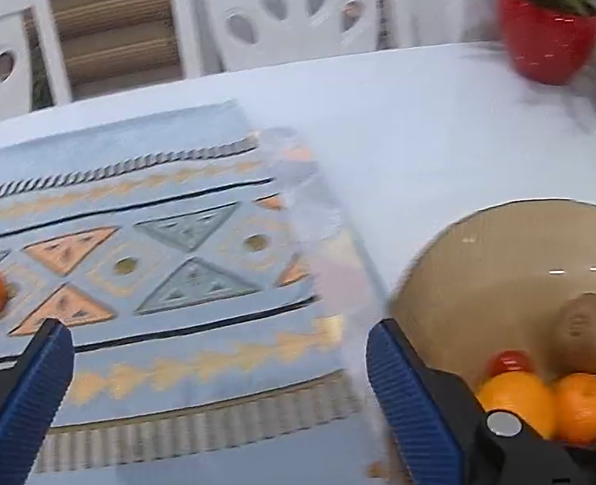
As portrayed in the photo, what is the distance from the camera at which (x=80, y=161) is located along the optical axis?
18.21 inches

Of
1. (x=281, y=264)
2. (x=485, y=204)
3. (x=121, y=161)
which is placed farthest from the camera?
(x=121, y=161)

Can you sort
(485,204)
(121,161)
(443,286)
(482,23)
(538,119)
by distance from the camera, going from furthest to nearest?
(482,23) > (538,119) > (121,161) > (485,204) > (443,286)

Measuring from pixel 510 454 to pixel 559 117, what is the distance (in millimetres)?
575

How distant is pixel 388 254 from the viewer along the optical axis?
0.375 m

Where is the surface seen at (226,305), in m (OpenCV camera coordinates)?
(-0.048, 0.043, 0.327)

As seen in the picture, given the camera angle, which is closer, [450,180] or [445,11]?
[450,180]

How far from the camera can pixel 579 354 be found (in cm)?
25.7

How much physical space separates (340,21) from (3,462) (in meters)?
0.741

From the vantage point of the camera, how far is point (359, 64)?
0.622 m

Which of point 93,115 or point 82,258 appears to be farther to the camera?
point 93,115

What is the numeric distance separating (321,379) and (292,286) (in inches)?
2.98

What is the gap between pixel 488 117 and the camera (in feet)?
1.720

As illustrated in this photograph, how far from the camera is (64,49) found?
5.263ft

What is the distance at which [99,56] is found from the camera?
1.670 m

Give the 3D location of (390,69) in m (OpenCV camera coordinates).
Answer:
(0.128, -0.224, 0.609)

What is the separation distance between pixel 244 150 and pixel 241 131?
47mm

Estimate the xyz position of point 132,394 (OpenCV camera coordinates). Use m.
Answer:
(-0.099, 0.096, 0.278)

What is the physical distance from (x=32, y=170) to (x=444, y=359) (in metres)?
0.432

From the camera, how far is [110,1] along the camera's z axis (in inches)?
60.73

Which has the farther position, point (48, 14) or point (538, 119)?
point (48, 14)

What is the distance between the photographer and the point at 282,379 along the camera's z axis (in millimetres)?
287

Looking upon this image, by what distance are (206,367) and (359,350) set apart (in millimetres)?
96
